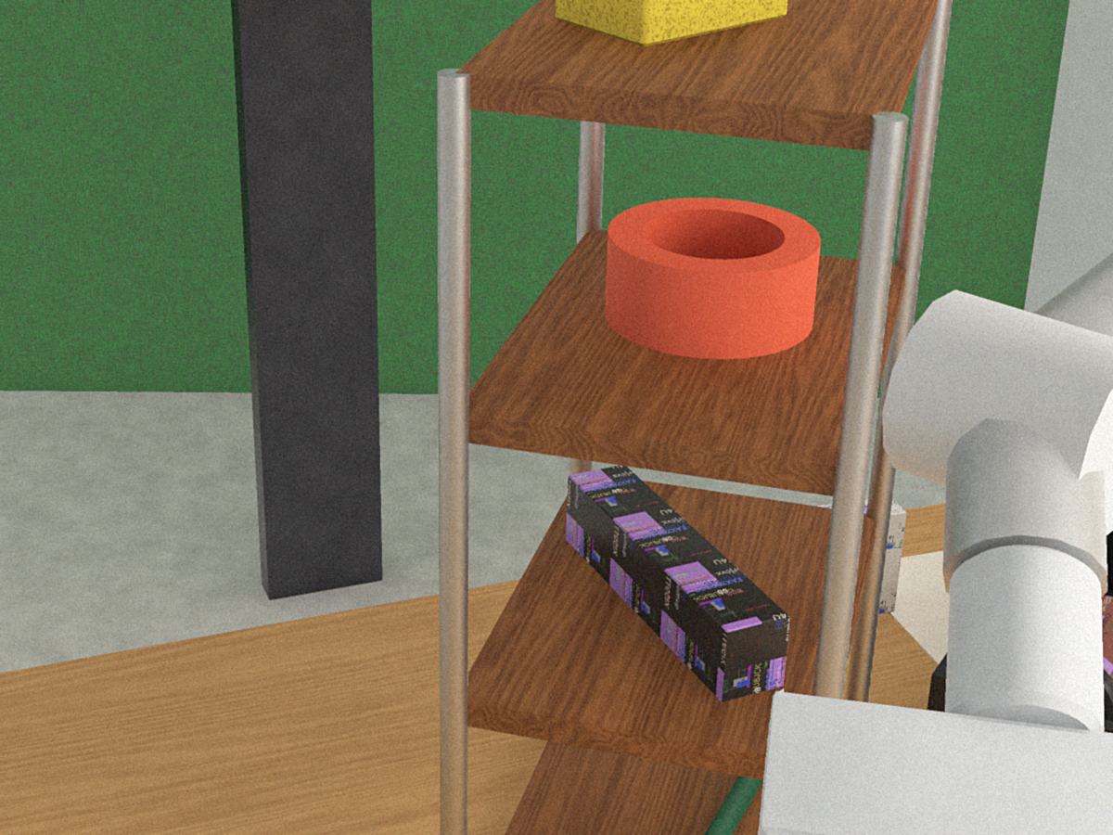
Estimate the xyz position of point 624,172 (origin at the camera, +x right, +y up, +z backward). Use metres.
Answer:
(0.132, 0.475, -3.586)

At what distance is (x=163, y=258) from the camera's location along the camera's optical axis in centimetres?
363.3

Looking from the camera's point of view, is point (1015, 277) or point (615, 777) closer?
point (615, 777)

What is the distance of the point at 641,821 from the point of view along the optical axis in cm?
115.1

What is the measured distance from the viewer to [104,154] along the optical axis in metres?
3.54

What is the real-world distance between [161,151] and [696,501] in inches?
101.23

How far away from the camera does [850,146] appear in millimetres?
792

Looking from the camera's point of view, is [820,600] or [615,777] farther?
[615,777]

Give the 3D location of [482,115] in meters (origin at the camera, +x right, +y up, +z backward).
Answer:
(-0.140, 0.575, -3.527)

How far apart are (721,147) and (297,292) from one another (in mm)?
1073

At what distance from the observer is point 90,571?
3129 mm

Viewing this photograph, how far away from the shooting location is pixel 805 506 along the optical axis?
3.844 feet

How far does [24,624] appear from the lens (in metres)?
2.98

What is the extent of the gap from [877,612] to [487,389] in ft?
1.26

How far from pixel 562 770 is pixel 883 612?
0.33 meters

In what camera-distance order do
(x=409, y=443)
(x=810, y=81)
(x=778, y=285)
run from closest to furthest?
(x=810, y=81) < (x=778, y=285) < (x=409, y=443)

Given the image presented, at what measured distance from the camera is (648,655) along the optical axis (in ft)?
3.33
